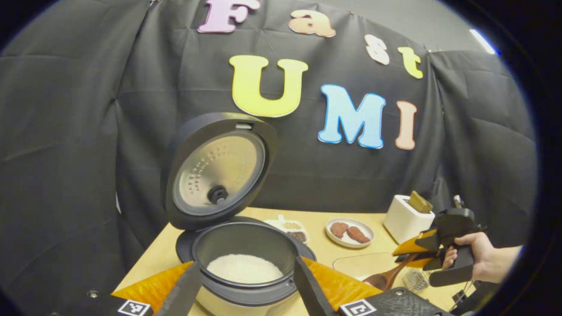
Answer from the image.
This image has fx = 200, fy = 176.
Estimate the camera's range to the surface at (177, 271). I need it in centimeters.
about 9.9 centimeters

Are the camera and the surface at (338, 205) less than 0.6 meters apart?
no

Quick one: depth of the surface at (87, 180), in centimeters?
about 49.6 centimeters

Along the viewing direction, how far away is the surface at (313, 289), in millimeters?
about 87 millimeters

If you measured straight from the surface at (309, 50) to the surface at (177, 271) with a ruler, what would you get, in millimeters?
about 1055 millimeters

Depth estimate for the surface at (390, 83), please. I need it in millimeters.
about 932 millimeters

